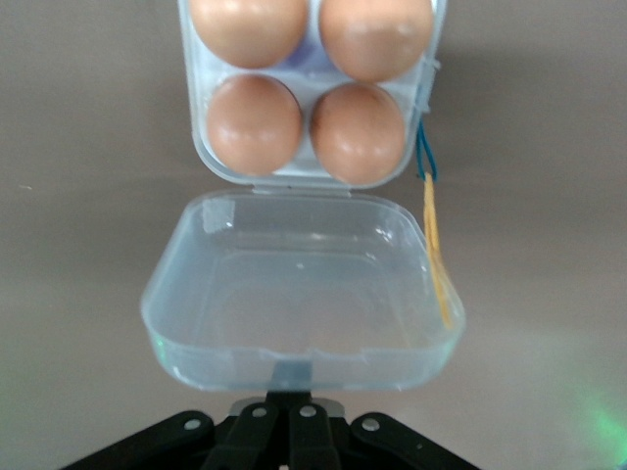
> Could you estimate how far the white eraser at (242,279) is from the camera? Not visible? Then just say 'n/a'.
n/a
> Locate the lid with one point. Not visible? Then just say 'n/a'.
(301,296)
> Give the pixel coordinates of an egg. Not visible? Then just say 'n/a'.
(256,123)
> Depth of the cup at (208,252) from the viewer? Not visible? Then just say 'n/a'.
n/a
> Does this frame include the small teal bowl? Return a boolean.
false
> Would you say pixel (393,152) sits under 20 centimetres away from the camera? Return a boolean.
true
